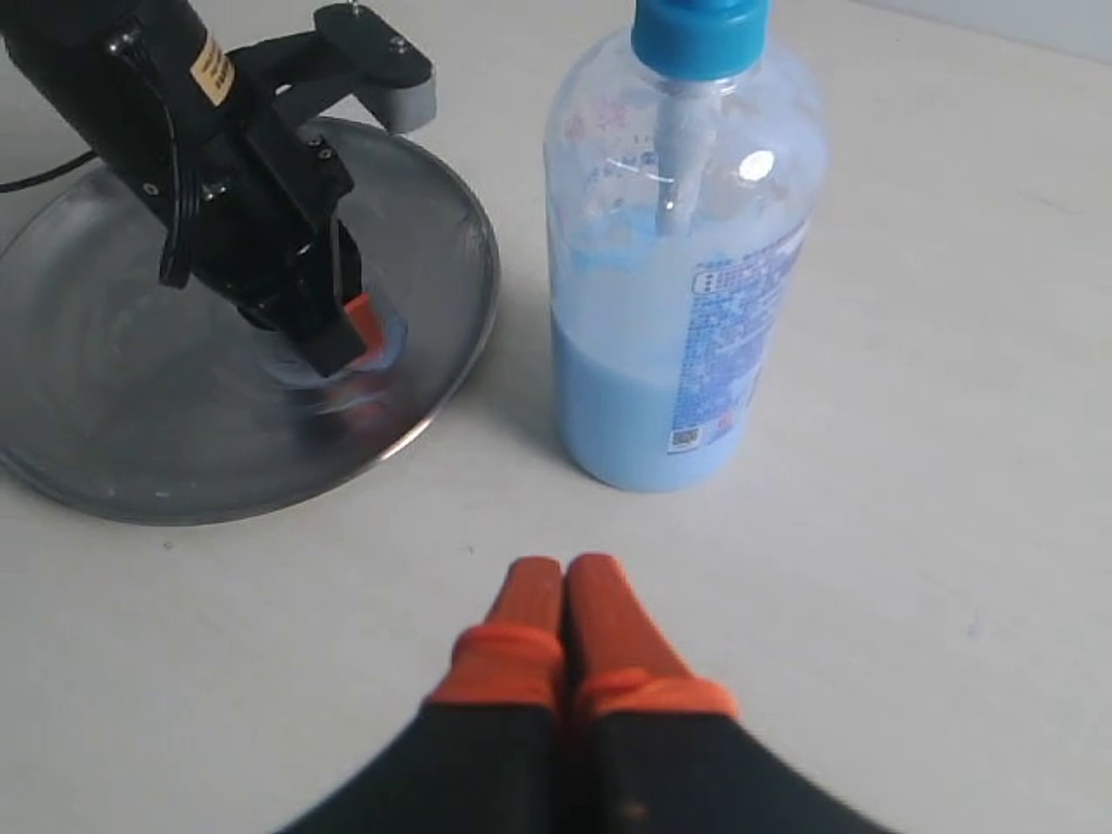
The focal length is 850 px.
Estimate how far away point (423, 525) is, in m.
0.364
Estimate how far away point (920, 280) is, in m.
0.437
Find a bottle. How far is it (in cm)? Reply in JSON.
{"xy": [685, 146], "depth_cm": 23.8}
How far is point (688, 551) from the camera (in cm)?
35.7
